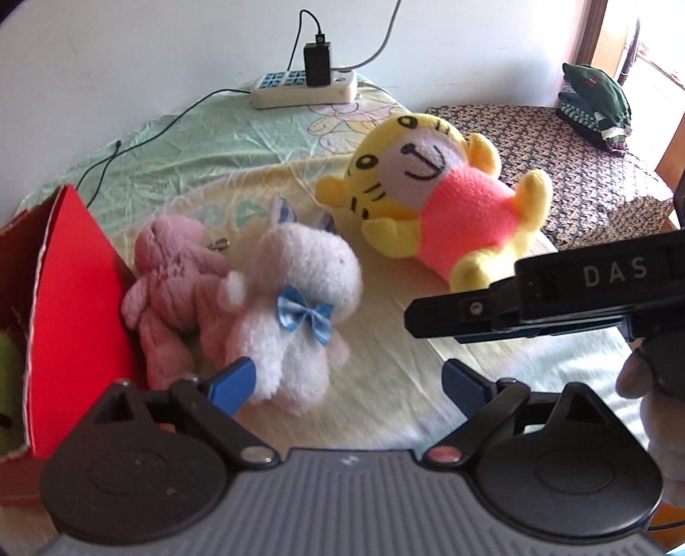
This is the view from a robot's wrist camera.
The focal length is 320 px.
1. Tell me which of the surface at (207, 114) and the blue bow located at (296, 300) sits nearer to the lens. Use a full sentence.
Of the surface at (207, 114) and the blue bow located at (296, 300), the camera is closer to the blue bow located at (296, 300).
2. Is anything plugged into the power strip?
Yes, a black plug or adapter is plugged into it.
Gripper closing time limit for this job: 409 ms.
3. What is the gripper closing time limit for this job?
409 ms
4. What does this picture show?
A robot gripper is held over a cloth-covered surface with several plush toys, next to a red box and a power strip.
5. What's the camera depth reading for the surface at (225, 344)? Use a full sentence.
The surface at (225, 344) is at a depth of 7.6 in.
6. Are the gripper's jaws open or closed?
The gripper's jaws are open.
